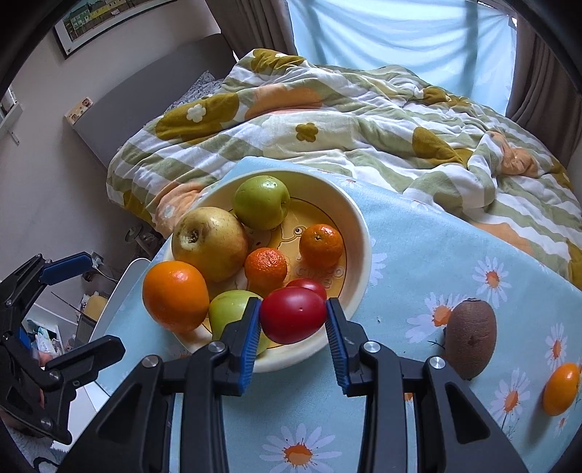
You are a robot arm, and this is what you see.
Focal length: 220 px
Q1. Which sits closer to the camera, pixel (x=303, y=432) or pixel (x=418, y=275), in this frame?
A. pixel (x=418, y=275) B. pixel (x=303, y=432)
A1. B.

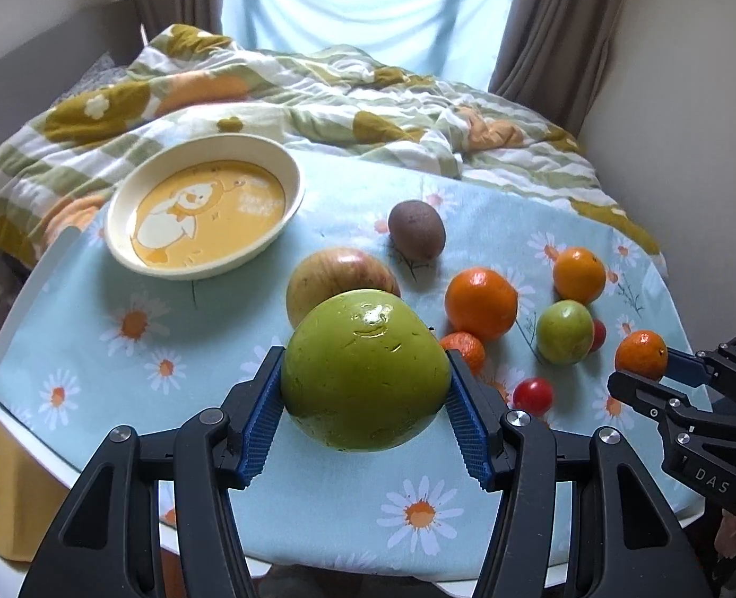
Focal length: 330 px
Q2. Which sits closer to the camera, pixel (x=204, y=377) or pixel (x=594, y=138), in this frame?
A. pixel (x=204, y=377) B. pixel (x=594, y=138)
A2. A.

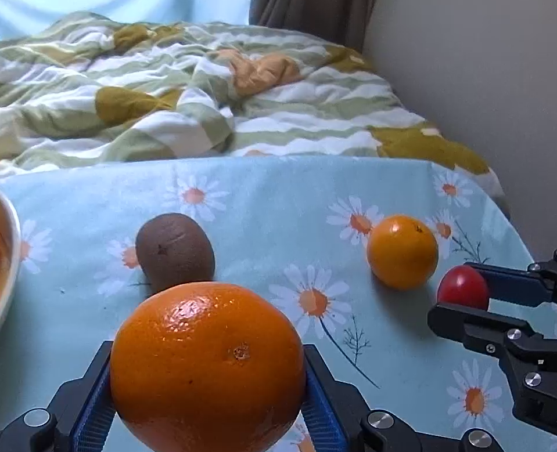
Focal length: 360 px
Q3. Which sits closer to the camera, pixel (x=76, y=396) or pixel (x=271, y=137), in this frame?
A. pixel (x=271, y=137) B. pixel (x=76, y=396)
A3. B.

